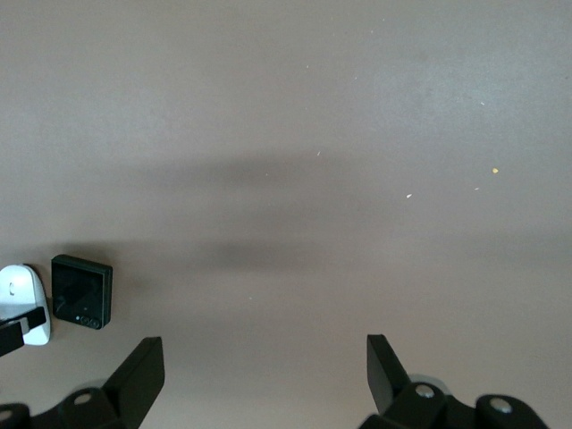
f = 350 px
* **the white mouse @ <22, 294> L/R of the gripper:** left
* **camera-to-white mouse @ <22, 294> distance:** 0.428 m
